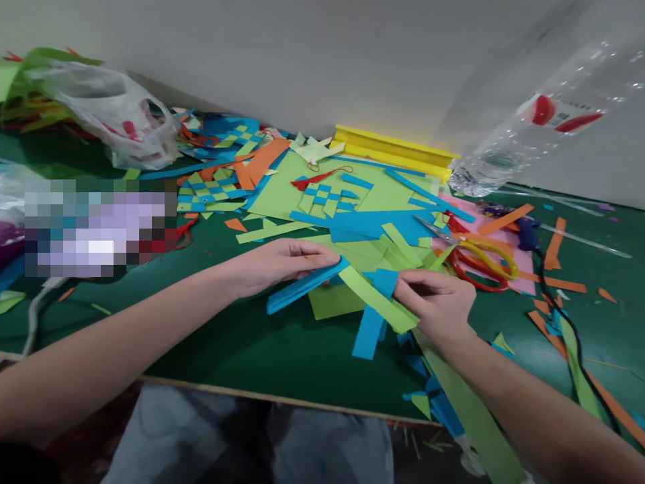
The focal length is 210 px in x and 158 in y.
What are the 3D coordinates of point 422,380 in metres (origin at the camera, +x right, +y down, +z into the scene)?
(0.108, 0.197, 0.221)

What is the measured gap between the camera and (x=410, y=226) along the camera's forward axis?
0.349m

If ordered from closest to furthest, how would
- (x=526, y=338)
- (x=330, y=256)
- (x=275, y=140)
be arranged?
(x=330, y=256) → (x=526, y=338) → (x=275, y=140)

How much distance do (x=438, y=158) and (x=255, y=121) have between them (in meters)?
0.400

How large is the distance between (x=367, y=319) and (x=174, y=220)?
30.6 cm

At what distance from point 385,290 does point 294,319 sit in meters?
0.129

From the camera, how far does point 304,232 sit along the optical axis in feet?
1.067

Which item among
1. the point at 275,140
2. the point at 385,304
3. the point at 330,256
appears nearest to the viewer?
the point at 385,304

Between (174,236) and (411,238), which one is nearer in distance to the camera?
(174,236)

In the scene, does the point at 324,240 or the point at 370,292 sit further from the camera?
the point at 324,240

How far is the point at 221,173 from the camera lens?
0.372m

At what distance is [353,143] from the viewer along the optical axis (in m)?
0.436

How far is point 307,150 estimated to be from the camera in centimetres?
42.7

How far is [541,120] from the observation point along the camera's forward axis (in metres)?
0.279

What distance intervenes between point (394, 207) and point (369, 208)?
4.9 cm

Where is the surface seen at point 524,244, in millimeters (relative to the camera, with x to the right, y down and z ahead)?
(361, 6, 360)

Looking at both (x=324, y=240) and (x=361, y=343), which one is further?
(x=324, y=240)

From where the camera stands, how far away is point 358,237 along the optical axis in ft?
1.064

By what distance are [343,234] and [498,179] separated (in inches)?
13.38

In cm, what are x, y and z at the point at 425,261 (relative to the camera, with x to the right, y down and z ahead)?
(15.9, 3.9, 31.5)

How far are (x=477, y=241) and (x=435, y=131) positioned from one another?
0.294 meters

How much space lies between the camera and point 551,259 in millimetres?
356

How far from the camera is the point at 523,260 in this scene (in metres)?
0.345
